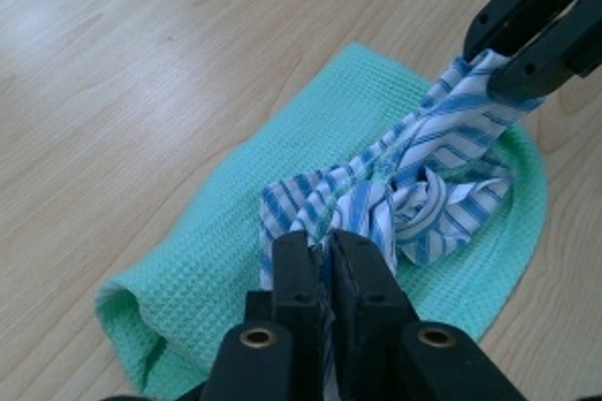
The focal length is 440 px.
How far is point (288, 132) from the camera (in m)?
0.187
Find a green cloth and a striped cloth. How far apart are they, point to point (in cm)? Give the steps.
Green cloth: at (171, 302), depth: about 13.5 cm
Striped cloth: at (414, 193), depth: about 14.1 cm
Difference in the image plane: about 8.4 cm
Depth difference = 14.1 - 13.5 = 0.6 cm
Total distance = sqrt(difference in the image plane^2 + depth difference^2) = sqrt(8.4^2 + 0.6^2) = 8.4 cm
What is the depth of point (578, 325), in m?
0.151
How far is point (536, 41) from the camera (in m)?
0.125
